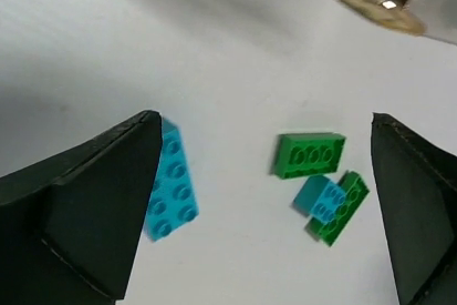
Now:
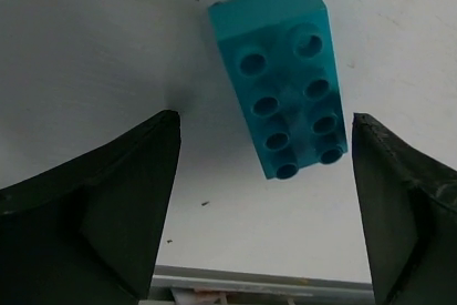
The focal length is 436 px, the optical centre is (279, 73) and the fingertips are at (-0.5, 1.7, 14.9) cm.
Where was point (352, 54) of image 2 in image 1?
[193, 157]
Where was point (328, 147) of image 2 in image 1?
[188, 209]
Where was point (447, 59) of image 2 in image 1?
[243, 153]
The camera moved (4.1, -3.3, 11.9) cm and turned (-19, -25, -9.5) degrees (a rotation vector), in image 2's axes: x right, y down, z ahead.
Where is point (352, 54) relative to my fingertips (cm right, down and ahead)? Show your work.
Same point in image 1: (193, 157)
Lens distortion: small
Corrected for the turn = (193, 157) rotated by (19, 25, 9.5) degrees = (387, 10)
Parallax in y = 10 − 54 = -44 px
Pixels from centre = 10 − 73 = -63 px
Depth = (focal length × move down − pixels from centre × move ahead) ÷ parallax = (436 × (-3.3) − (-63) × 11.9) ÷ (-44) = (-1438.8 − (-749.7)) ÷ (-44) = -689.1 ÷ (-44) = 15.7 cm
Right of the camera = (x − centre x) × depth ÷ focal length = (352 − 279) × 15.7 ÷ 436 = 2.6 cm
Down from the camera = (y − centre y) × depth ÷ focal length = (54 − 73) × 15.7 ÷ 436 = -0.7 cm
From the fingertips = (right, down, depth) − fingertips = (2.6, -0.7, 15.7) − (-0.5, 1.7, 14.9) = (3.1, -2.4, 0.8) cm
Is that point where the fingertips would close? no
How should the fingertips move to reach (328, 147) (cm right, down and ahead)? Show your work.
Same point in image 1: (188, 209)
Lens distortion: small
Corrected for the turn = (188, 209) rotated by (19, 25, 9.5) degrees = (373, 58)
Parallax in y = 58 − 147 = -89 px
Pixels from centre = 58 − 73 = -15 px
Depth = (focal length × move down − pixels from centre × move ahead) ÷ parallax = (436 × (-3.3) − (-15) × 11.9) ÷ (-89) = (-1438.8 − (-178.5)) ÷ (-89) = -1260.3 ÷ (-89) = 14.2 cm
Right of the camera = (x − centre x) × depth ÷ focal length = (328 − 279) × 14.2 ÷ 436 = 1.6 cm
Down from the camera = (y − centre y) × depth ÷ focal length = (147 − 73) × 14.2 ÷ 436 = 2.4 cm
From the fingertips = (right, down, depth) − fingertips = (1.6, 2.4, 14.2) − (-0.5, 1.7, 14.9) = (2.1, 0.7, -0.7) cm
Is that point where the fingertips would close? maybe
